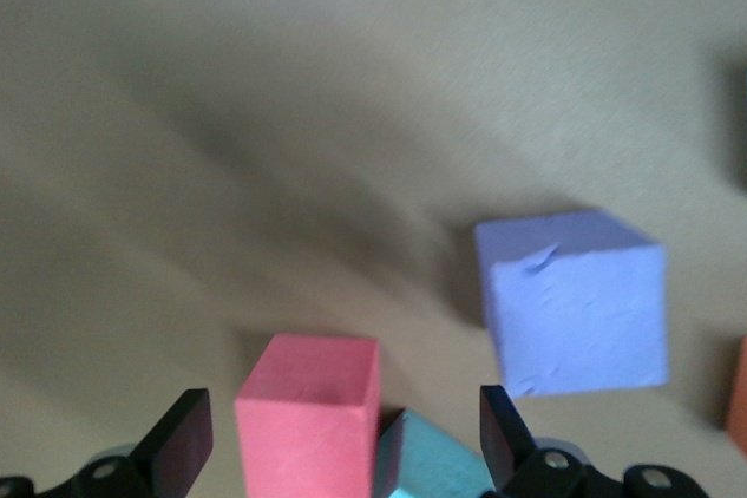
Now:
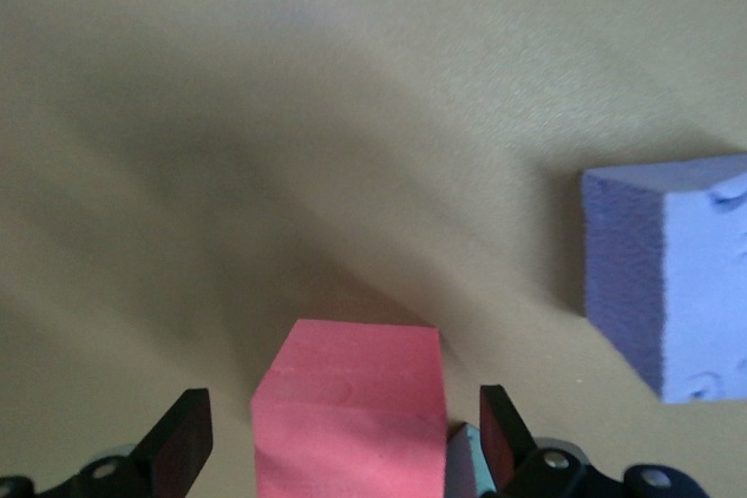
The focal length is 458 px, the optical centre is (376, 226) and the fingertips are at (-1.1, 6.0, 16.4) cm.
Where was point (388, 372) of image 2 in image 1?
[331, 376]
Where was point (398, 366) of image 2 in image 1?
[339, 371]
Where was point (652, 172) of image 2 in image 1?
[514, 232]
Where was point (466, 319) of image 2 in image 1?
[399, 330]
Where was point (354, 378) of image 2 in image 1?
[306, 381]
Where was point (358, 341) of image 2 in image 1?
[316, 353]
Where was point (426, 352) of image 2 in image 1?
[365, 360]
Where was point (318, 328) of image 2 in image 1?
[288, 342]
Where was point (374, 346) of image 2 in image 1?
[327, 356]
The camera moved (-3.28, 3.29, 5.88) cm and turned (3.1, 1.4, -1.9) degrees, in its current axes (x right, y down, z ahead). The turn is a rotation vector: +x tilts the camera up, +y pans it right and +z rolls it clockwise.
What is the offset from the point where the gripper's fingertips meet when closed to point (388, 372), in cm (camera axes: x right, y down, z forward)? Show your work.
Same point in image 1: (331, 376)
Lens distortion: small
Without the rotation = (331, 376) rotated by (-3.1, -1.4, 1.9) degrees = (313, 403)
Shift in x = 313 − 388 = -75 px
Pixels from centre = 313 − 376 = -63 px
Depth = (focal length × move right − pixels from centre × move ahead) ÷ shift = (458 × (-3.28) − (-63) × 5.88) ÷ (-75) = (-1502.24 − (-370.44)) ÷ (-75) = -1131.8 ÷ (-75) = 15.1 cm
Right of the camera = (x − centre x) × depth ÷ focal length = (388 − 376) × 15.1 ÷ 458 = 0.4 cm
Down from the camera = (y − centre y) × depth ÷ focal length = (372 − 226) × 15.1 ÷ 458 = 4.8 cm
Offset = (right, down, depth) − fingertips = (0.4, 4.8, 15.1) − (-1.1, 6.0, 16.4) = (1.5, -1.2, -1.3) cm
Is that point where the fingertips would close? maybe
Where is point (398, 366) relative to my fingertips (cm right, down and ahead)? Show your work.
Same point in image 1: (339, 371)
Lens distortion: small
Without the rotation = (339, 371) rotated by (-3.1, -1.4, 1.9) degrees = (322, 398)
Shift in x = 322 − 398 = -76 px
Pixels from centre = 322 − 376 = -54 px
Depth = (focal length × move right − pixels from centre × move ahead) ÷ shift = (458 × (-3.28) − (-54) × 5.88) ÷ (-76) = (-1502.24 − (-317.52)) ÷ (-76) = -1184.72 ÷ (-76) = 15.6 cm
Right of the camera = (x − centre x) × depth ÷ focal length = (398 − 376) × 15.6 ÷ 458 = 0.7 cm
Down from the camera = (y − centre y) × depth ÷ focal length = (366 − 226) × 15.6 ÷ 458 = 4.8 cm
Offset = (right, down, depth) − fingertips = (0.7, 4.8, 15.6) − (-1.1, 6.0, 16.4) = (1.8, -1.2, -0.8) cm
Is that point where the fingertips would close? maybe
